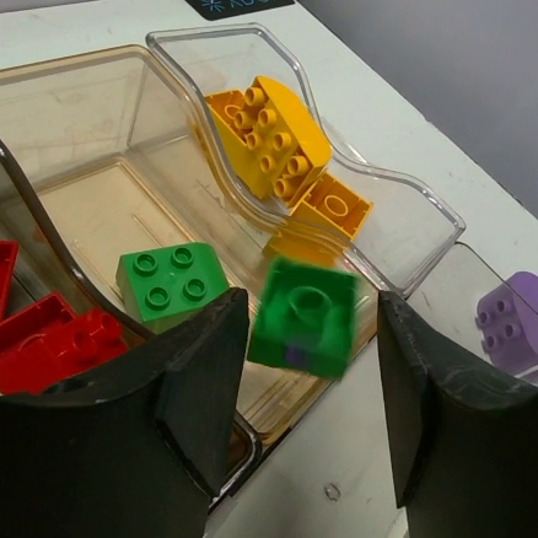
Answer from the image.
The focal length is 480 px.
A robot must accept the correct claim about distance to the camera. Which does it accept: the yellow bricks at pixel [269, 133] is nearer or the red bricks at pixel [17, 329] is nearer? the red bricks is nearer
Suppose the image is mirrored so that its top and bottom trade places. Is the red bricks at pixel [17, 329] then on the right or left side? left
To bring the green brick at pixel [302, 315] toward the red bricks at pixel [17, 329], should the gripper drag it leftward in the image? yes
